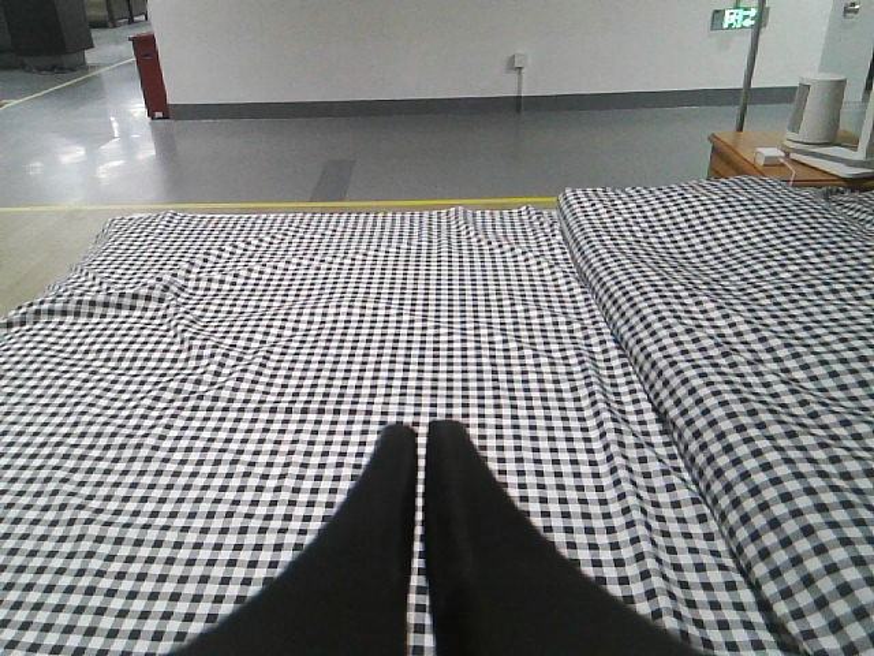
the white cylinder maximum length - 0.18 m
